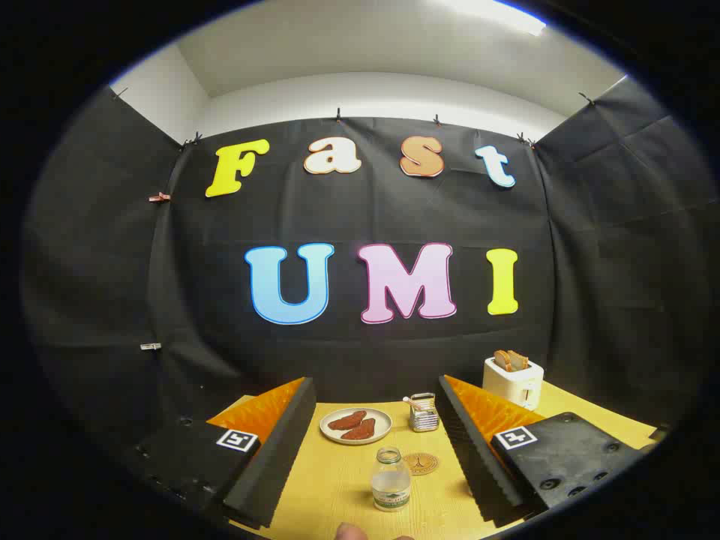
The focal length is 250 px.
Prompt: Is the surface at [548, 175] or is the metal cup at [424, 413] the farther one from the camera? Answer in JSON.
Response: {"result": "surface at [548, 175]"}

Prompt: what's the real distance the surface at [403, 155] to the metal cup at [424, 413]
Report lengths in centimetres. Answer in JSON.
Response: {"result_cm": 110.2}

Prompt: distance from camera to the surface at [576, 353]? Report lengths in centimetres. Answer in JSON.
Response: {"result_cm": 77.1}

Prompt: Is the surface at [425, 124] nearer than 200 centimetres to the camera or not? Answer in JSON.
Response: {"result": true}

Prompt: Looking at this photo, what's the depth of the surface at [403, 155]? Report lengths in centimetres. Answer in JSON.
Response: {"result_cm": 96.5}

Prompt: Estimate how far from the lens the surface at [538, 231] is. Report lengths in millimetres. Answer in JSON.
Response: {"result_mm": 964}

